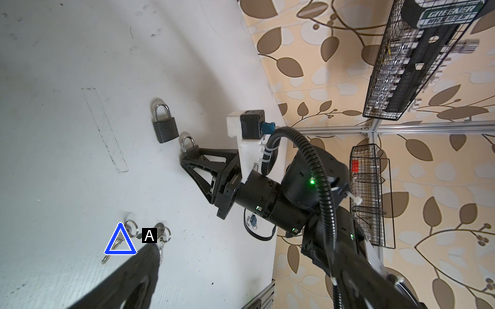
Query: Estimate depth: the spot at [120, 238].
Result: 20.3 cm
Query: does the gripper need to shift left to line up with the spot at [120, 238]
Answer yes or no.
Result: yes
